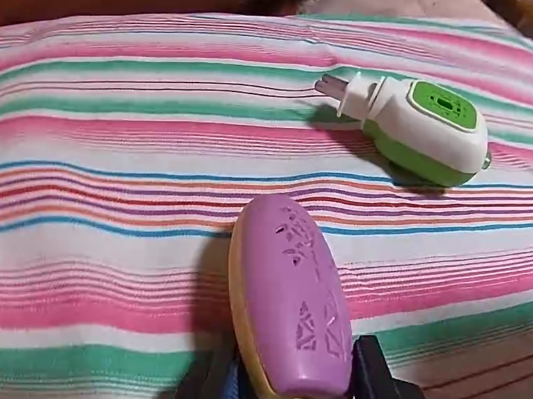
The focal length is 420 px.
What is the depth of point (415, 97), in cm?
19.7
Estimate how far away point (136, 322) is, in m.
0.125
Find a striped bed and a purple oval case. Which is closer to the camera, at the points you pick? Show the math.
Striped bed: at (35, 166), depth ≈ 15.1 cm
Purple oval case: at (295, 296), depth ≈ 11.2 cm
Comparison: 11.2 < 15.1
Answer: purple oval case
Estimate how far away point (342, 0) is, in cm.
47.0
